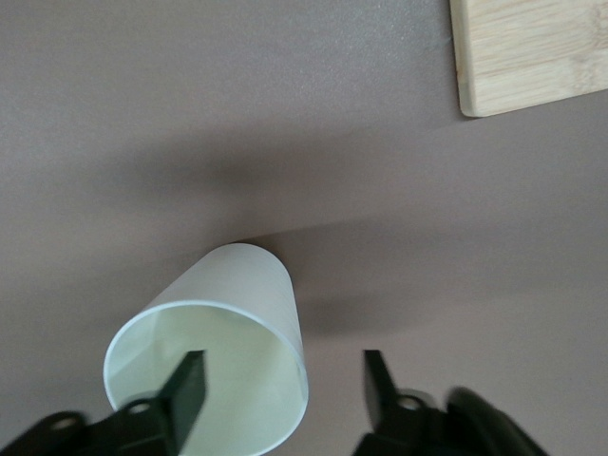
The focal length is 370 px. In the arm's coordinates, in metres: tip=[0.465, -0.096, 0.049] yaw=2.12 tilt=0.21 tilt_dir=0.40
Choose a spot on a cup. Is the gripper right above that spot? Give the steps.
Cup: at (267, 387)
Where the gripper would land: (283, 352)
Error right in the picture ≈ -0.008 m
Error up in the picture ≈ -0.013 m
Picture right, in the arm's axes = (cos(yaw), sin(yaw)) = (cos(2.12), sin(2.12)) = (-0.522, 0.853)
Picture up, in the arm's axes = (-sin(yaw), cos(yaw)) = (-0.853, -0.522)
Move = error right × picture right + error up × picture up = -0.008 × (-0.522, 0.853) + (-0.013) × (-0.853, -0.522) = (0.015, 0.000) m
New position = tip + move = (0.465, -0.096) + (0.015, 0.000) = (0.480, -0.096) m
Length of the move = √(0.015² + 0.000²) = 0.015 m
Lined up (within 0.02 m)? 0.015 < 0.02, so yes
